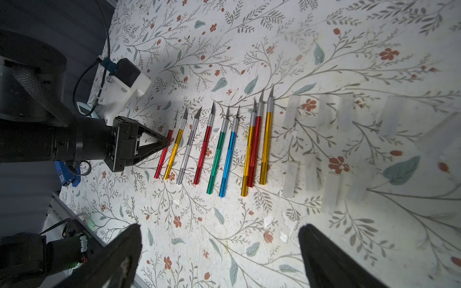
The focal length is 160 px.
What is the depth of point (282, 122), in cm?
22.1
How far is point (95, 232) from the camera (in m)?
0.389
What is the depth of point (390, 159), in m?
0.161
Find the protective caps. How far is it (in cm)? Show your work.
Pixel: (291, 179)
Edges: (287, 197), (293, 162)
Span in pixels = sqrt((293 - 287)^2 + (197 - 162)^2) = 36 px
True span ≈ 4.1 cm
Distance from the camera = focal length * true span / span in pixels = 160 * 4.1 / 36 = 18.2 cm
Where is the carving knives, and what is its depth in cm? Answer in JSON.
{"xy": [217, 154], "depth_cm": 25.5}
